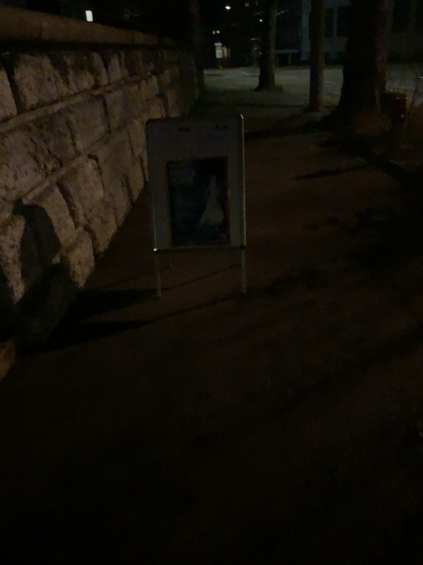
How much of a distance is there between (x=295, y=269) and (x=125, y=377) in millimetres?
1731

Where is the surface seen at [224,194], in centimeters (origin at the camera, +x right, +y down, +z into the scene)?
(9, -55, 315)

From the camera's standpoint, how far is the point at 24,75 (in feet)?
9.74

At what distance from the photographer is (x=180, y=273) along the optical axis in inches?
146

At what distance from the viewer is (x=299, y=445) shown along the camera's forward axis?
193cm

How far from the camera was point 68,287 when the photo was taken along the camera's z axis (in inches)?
126

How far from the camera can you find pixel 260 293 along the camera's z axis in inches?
131

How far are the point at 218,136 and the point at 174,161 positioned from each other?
0.33m

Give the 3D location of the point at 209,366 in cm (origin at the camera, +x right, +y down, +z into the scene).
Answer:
(-1, 48, 251)

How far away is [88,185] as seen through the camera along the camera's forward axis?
13.0ft

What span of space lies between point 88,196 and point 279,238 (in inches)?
68.0

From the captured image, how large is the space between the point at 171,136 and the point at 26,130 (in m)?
0.91

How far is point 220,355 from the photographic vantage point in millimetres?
2613

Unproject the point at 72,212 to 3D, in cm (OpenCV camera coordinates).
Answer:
(-103, -48, 351)

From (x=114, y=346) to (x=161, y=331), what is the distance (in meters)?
0.30

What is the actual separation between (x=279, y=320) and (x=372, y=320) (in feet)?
1.82

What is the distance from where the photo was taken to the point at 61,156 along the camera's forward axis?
3381mm

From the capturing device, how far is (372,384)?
89.6 inches
